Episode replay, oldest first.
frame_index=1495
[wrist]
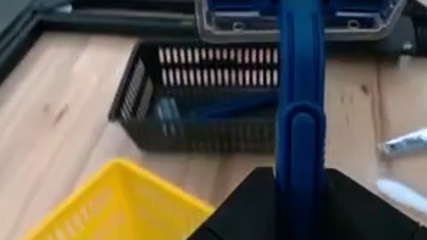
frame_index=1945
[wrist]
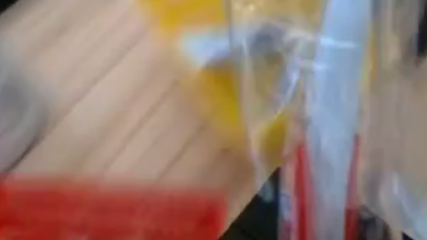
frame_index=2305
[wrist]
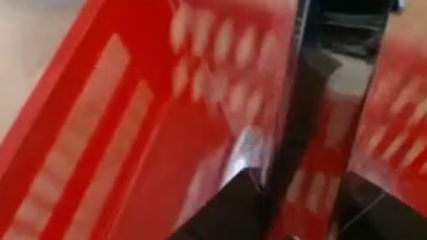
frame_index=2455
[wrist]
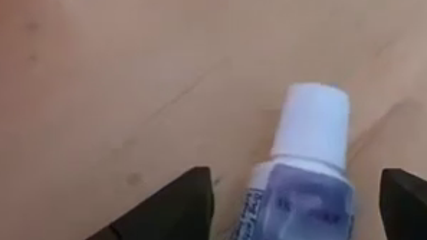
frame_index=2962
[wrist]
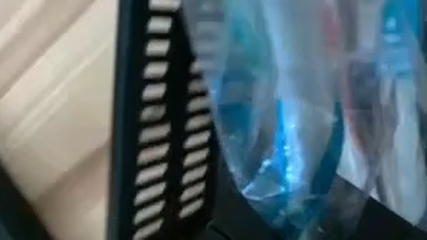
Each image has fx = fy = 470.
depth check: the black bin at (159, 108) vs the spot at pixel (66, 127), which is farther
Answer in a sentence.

Between the black bin at (159, 108) and the spot at pixel (66, 127), the one lying at greater depth is the spot at pixel (66, 127).

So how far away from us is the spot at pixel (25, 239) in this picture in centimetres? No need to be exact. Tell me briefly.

The depth of the spot at pixel (25, 239) is 23 cm.

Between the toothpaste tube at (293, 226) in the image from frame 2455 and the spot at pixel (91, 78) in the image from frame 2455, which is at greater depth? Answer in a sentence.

Checking the toothpaste tube at (293, 226) in the image from frame 2455 against the spot at pixel (91, 78) in the image from frame 2455, the farther from the camera turns out to be the spot at pixel (91, 78) in the image from frame 2455.

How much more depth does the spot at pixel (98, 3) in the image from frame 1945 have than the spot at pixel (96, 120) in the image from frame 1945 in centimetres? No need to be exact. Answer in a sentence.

The front-to-back separation from the spot at pixel (96, 120) in the image from frame 1945 back to the spot at pixel (98, 3) in the image from frame 1945 is 7 cm.

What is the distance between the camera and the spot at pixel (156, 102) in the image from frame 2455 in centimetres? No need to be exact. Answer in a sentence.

The spot at pixel (156, 102) in the image from frame 2455 appears at a camera distance of 11 cm.

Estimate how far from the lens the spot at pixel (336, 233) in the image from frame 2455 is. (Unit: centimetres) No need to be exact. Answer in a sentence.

Looking through the camera, the spot at pixel (336, 233) in the image from frame 2455 is about 9 cm away.

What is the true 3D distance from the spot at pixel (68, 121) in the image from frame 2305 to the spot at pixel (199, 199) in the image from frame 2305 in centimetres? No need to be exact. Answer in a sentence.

The spot at pixel (68, 121) in the image from frame 2305 and the spot at pixel (199, 199) in the image from frame 2305 are 5 cm apart.

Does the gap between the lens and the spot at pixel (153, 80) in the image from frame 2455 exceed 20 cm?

nope

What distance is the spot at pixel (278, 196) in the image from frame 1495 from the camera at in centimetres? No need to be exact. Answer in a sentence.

Relative to the camera, the spot at pixel (278, 196) in the image from frame 1495 sits at a depth of 10 cm.

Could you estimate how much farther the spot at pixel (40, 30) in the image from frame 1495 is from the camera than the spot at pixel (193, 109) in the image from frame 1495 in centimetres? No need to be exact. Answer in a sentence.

The camera's distance to the spot at pixel (40, 30) in the image from frame 1495 is greater than its distance to the spot at pixel (193, 109) in the image from frame 1495 by 12 cm.

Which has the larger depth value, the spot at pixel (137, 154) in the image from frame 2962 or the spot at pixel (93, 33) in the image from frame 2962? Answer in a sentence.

Between the spot at pixel (93, 33) in the image from frame 2962 and the spot at pixel (137, 154) in the image from frame 2962, the one that lies farther from the camera is the spot at pixel (93, 33) in the image from frame 2962.

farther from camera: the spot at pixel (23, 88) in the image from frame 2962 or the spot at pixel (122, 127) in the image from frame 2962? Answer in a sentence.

For the spot at pixel (23, 88) in the image from frame 2962 versus the spot at pixel (122, 127) in the image from frame 2962, the deeper object is the spot at pixel (23, 88) in the image from frame 2962.

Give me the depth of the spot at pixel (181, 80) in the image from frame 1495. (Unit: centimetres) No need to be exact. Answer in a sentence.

From the lens, the spot at pixel (181, 80) in the image from frame 1495 is about 46 cm away.

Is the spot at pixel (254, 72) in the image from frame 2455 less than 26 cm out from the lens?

yep

